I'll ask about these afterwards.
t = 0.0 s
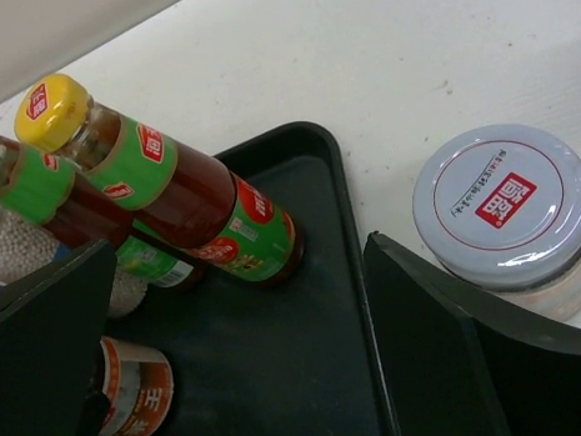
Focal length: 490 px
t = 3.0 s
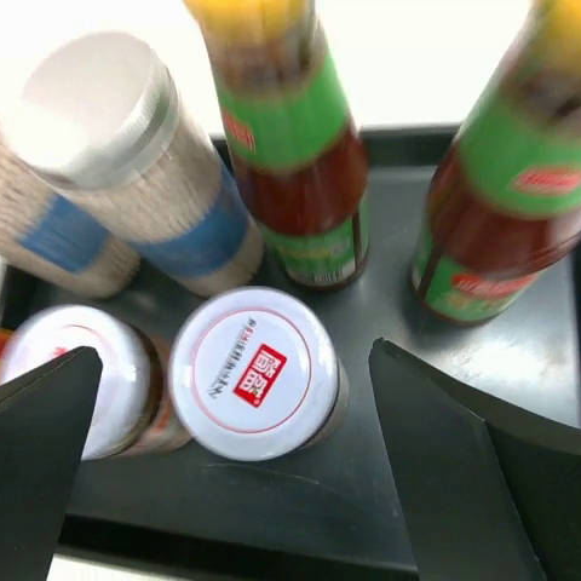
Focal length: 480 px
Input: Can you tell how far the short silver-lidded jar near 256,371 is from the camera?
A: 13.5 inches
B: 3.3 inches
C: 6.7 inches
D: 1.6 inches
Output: C
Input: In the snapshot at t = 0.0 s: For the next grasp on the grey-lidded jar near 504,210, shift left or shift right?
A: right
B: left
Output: A
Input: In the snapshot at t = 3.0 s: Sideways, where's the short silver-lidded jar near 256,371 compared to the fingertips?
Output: 0.3 inches right
